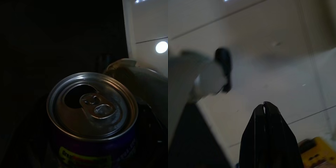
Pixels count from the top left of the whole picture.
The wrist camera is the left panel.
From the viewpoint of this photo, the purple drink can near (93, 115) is 7.0 centimeters away.
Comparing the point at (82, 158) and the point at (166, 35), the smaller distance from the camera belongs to the point at (82, 158).
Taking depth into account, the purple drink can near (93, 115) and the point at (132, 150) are 2.6 centimeters apart.
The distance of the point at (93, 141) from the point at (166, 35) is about 60.1 centimeters.
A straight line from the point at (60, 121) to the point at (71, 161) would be 1.9 centimeters long.
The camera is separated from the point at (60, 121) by 6.9 centimeters.
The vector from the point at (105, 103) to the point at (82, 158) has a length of 2.9 centimeters.
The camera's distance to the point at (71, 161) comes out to 6.4 centimeters.
